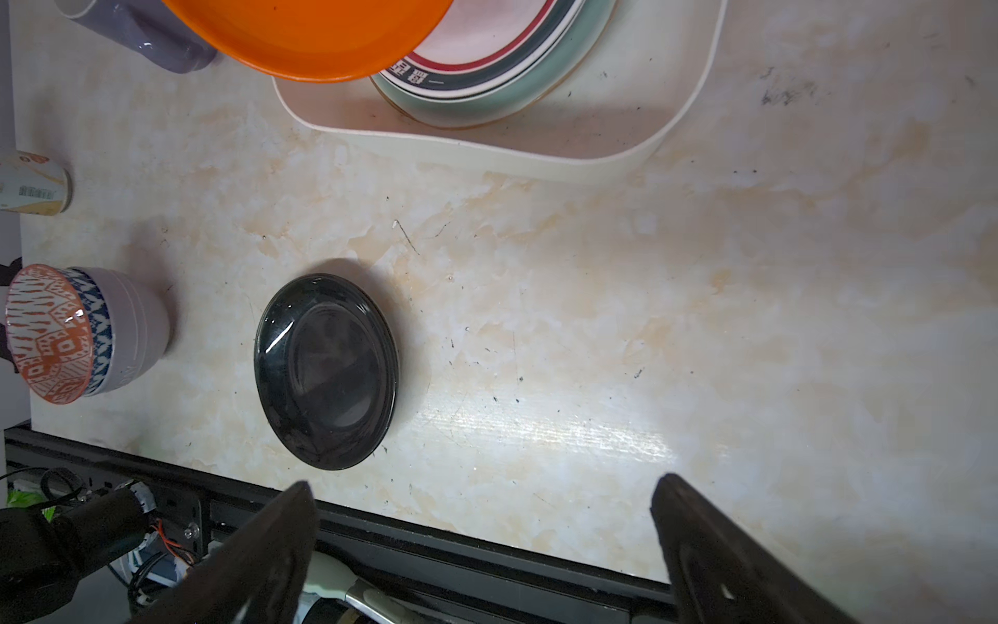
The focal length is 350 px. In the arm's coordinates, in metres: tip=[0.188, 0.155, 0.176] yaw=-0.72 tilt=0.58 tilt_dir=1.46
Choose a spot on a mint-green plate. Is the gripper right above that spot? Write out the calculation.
Mint-green plate: at (486, 103)
Spot straight below the gripper: (563, 372)
Gap right in the picture ≈ -0.043 m
Gap up in the picture ≈ 0.169 m
Picture right, in the arm's axes = (cos(yaw), sin(yaw)) = (cos(-0.72), sin(-0.72)) = (0.752, -0.659)
Picture up, in the arm's axes = (-sin(yaw), cos(yaw)) = (0.659, 0.752)
Move = gap right × picture right + gap up × picture up = -0.043 × (0.752, -0.659) + 0.169 × (0.659, 0.752) = (0.079, 0.155) m
New position = tip + move = (0.188, 0.155) + (0.079, 0.155) = (0.267, 0.310) m
Length of the move = √(0.079² + 0.155²) = 0.174 m
Lined up (within 0.02 m)? 0.174 ≥ 0.02, so no
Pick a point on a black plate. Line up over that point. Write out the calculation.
Black plate: at (326, 372)
Spot straight below the gripper: (563, 372)
Gap right in the picture ≈ -0.204 m
Gap up in the picture ≈ -0.011 m
Picture right, in the arm's axes = (cos(yaw), sin(yaw)) = (cos(-0.72), sin(-0.72)) = (0.752, -0.659)
Picture up, in the arm's axes = (-sin(yaw), cos(yaw)) = (0.659, 0.752)
Move = gap right × picture right + gap up × picture up = -0.204 × (0.752, -0.659) + (-0.011) × (0.659, 0.752) = (-0.161, 0.126) m
New position = tip + move = (0.188, 0.155) + (-0.161, 0.126) = (0.027, 0.281) m
Length of the move = √((-0.161)² + 0.126²) = 0.204 m
Already lined up (within 0.02 m)? 0.204 ≥ 0.02, so no
